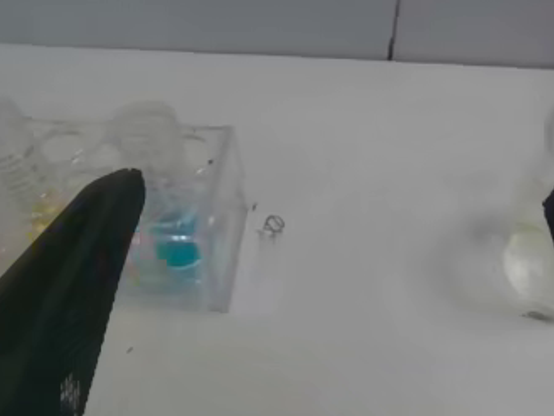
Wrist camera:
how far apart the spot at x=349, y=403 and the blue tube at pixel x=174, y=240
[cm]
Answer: 12.6
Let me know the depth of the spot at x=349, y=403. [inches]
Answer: 11.2
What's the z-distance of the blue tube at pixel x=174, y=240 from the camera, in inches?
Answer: 11.5
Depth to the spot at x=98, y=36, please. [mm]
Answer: 497
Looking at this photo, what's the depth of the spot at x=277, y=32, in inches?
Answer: 18.6
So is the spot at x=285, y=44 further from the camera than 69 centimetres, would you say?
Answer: No
